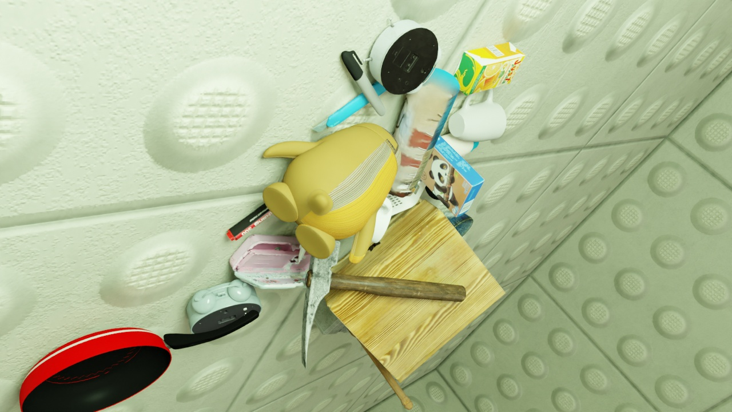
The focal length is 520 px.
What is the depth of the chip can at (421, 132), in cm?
86.0
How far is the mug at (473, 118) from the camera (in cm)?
95.5
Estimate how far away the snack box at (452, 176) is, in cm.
92.4
